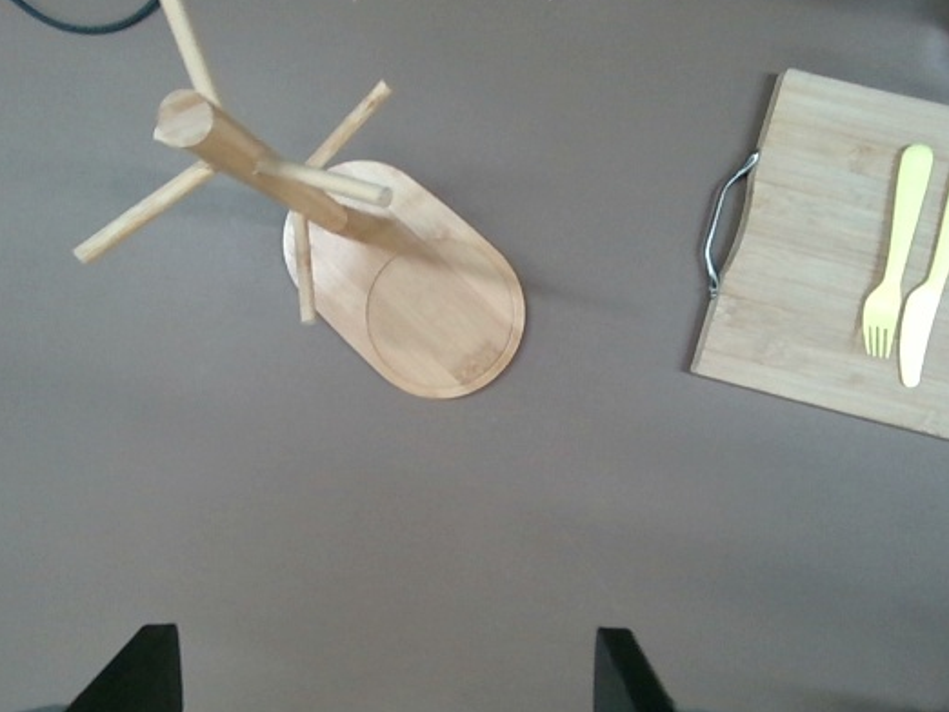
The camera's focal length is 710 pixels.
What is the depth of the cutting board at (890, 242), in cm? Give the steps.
Real span ≈ 23.9 cm
Edge pixels: (848, 412), (925, 102)
Span in pixels = √((925 - 848)² + (412 - 102)²) = 319 px
Distance = focal length · real span / span in pixels = 710 · 23.9 / 319 = 53.2 cm
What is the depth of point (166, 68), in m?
0.583
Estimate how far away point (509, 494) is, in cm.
59.5
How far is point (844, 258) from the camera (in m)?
0.539
